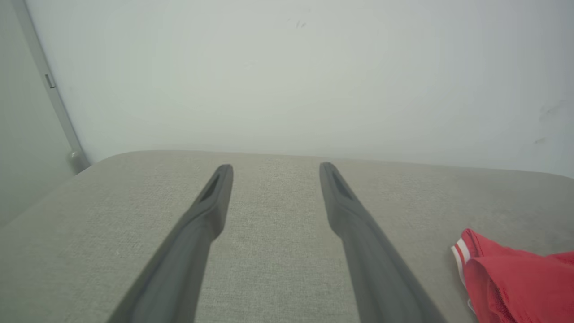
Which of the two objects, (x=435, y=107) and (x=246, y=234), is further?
(x=435, y=107)

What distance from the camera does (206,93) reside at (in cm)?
59.6

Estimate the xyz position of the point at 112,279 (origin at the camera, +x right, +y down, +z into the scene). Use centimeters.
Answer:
(-17.2, 12.5, 21.0)

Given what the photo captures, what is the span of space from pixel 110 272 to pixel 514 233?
0.50 meters

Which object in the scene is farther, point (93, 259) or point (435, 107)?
point (435, 107)

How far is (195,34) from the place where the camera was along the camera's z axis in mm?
530

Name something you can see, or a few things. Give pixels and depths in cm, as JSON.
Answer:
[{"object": "grey cushion", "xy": [269, 251], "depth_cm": 24.7}]

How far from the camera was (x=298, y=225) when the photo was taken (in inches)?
11.13

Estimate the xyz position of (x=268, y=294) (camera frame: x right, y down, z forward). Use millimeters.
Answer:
(-16, 133, 205)

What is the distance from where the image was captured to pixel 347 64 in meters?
0.55

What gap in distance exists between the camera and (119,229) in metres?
0.27

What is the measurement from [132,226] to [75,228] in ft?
0.24

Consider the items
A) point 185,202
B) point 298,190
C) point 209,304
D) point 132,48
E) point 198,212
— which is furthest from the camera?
point 132,48

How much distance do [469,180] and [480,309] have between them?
11.38 inches

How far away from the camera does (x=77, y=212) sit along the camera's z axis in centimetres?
29.2

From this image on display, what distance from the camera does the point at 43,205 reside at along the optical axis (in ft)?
1.00

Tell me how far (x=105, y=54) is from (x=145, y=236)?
1.833ft

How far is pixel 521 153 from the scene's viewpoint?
649mm
